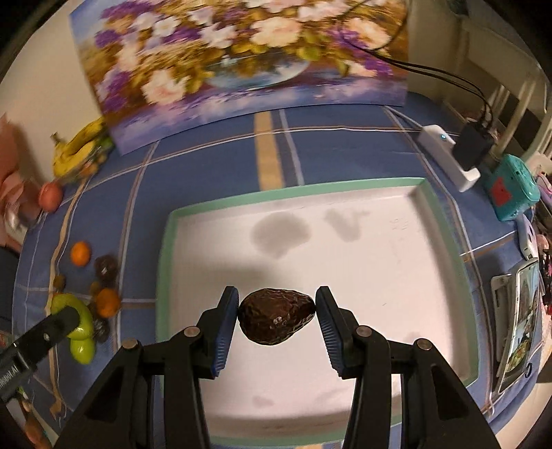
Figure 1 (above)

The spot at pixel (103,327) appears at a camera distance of 17.4 cm.
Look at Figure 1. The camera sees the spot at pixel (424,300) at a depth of 16.5 cm.
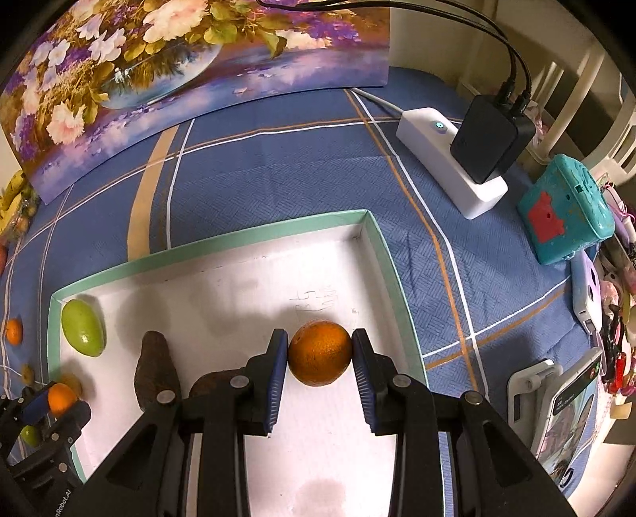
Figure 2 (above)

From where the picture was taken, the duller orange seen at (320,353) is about 10.7 cm away.
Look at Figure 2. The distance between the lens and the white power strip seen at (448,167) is 16.7 cm.
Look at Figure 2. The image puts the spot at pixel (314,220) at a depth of 14.1 cm.
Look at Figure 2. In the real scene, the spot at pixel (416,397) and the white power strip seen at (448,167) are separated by 17.9 cm, point to point.
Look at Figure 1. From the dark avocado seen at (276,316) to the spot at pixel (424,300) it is 16.2 cm.
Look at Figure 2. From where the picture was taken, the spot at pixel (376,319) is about 14.4 cm away.
